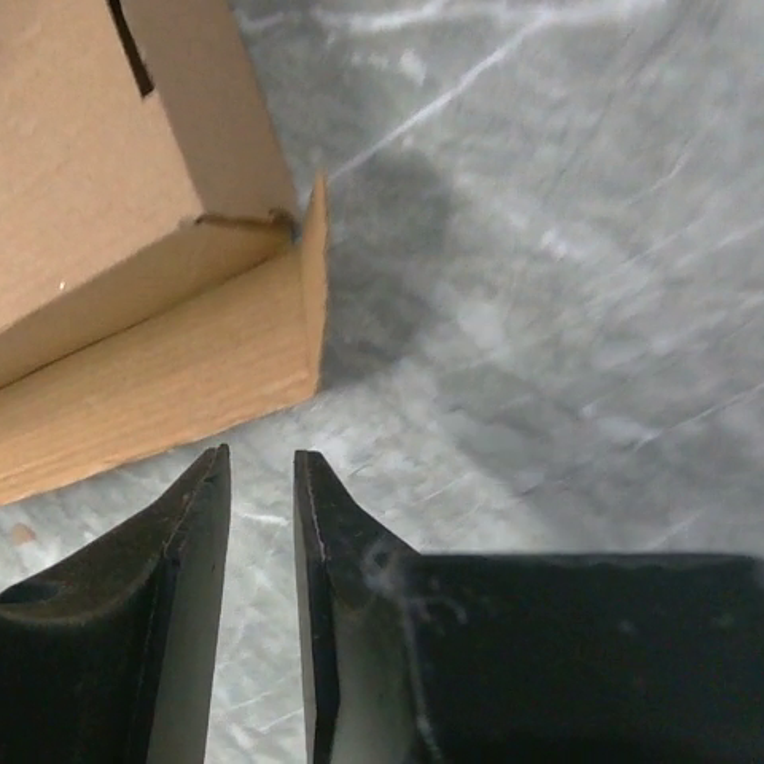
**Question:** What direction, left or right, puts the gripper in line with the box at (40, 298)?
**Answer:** left

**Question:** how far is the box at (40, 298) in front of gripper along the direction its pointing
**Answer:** ~1.9 in

